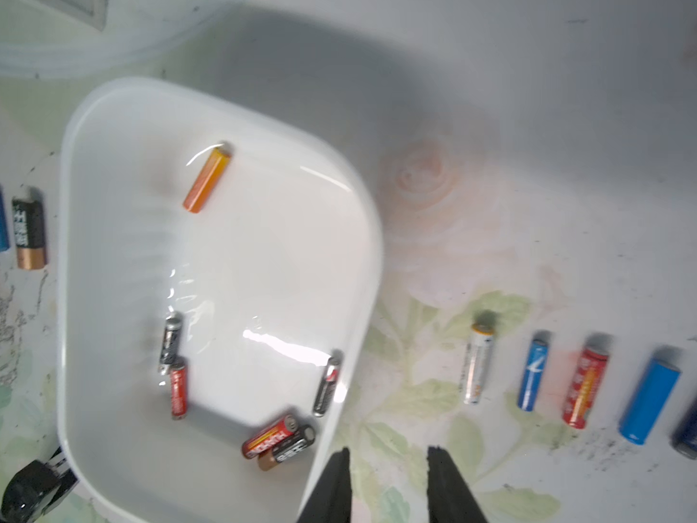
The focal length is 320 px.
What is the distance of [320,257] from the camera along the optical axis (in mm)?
216

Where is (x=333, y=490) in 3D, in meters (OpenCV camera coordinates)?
(-0.003, 0.047, 0.070)

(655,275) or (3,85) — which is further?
(3,85)

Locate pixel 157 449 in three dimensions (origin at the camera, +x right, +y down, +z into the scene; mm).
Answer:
(-136, 126, 241)

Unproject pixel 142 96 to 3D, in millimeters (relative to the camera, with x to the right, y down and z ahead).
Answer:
(-98, -74, 170)

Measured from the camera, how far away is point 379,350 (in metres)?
0.22

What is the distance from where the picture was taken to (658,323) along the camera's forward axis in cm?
17.0

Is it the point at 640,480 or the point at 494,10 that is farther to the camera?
the point at 640,480

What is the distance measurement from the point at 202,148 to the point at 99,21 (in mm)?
105

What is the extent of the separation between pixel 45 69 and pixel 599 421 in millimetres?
434

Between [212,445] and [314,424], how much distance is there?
0.08 meters

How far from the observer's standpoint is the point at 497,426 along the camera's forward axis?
0.679 ft

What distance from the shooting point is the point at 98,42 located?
0.24 m

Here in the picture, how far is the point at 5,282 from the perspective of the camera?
0.30 meters

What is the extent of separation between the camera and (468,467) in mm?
218

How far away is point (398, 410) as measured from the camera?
0.734ft

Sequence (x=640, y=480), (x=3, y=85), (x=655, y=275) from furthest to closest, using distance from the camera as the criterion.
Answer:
(x=3, y=85) → (x=640, y=480) → (x=655, y=275)

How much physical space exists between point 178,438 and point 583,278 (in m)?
0.30

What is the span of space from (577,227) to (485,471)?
16.6cm

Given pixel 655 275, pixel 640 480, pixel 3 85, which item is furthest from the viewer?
pixel 3 85

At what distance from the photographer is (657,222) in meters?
0.16

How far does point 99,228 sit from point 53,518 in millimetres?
336

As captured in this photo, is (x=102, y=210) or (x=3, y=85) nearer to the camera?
(x=102, y=210)
